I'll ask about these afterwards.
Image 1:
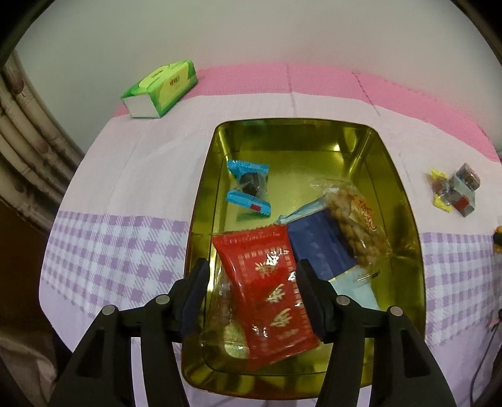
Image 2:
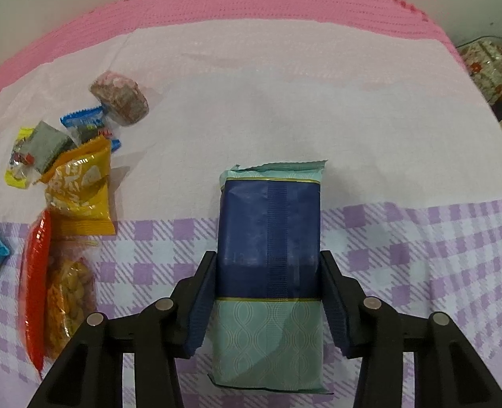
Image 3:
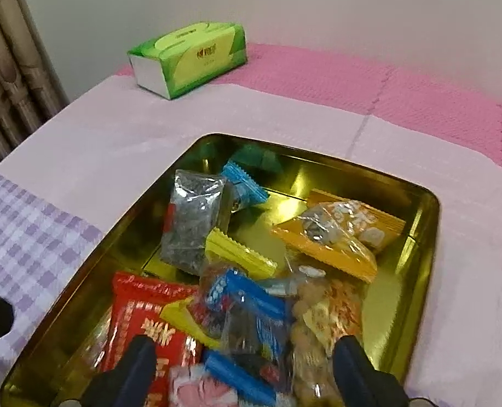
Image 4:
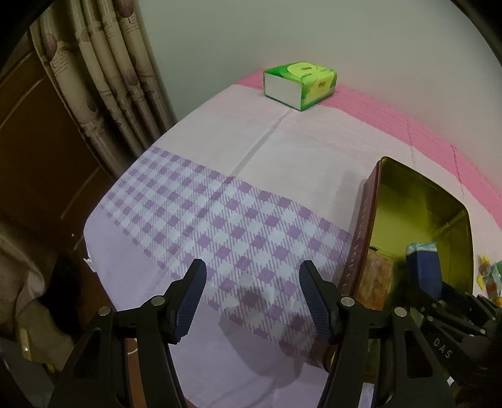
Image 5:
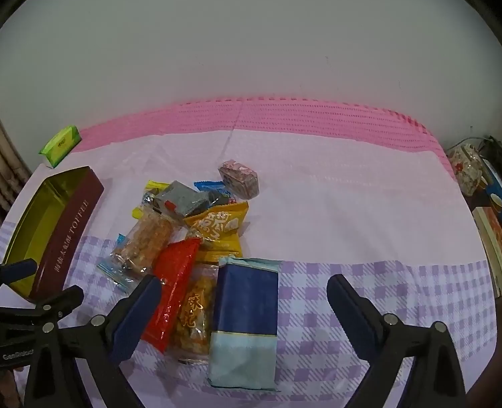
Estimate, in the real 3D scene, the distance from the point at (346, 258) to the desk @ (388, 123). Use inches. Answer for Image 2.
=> 4.7 in.
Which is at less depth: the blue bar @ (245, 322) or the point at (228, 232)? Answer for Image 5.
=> The blue bar @ (245, 322).
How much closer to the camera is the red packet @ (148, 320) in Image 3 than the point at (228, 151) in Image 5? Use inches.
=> 5.9 in.
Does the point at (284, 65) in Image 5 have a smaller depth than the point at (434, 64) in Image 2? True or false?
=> False.
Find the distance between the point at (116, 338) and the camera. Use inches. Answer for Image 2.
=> 2.5 in.
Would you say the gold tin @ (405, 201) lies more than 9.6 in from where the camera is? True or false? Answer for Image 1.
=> False.
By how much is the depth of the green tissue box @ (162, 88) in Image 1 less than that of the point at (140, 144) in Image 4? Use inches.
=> 20.8 in.
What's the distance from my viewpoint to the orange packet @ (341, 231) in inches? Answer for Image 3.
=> 7.7 in.
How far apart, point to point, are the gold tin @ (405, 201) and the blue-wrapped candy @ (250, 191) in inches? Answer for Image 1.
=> 5.6 in.
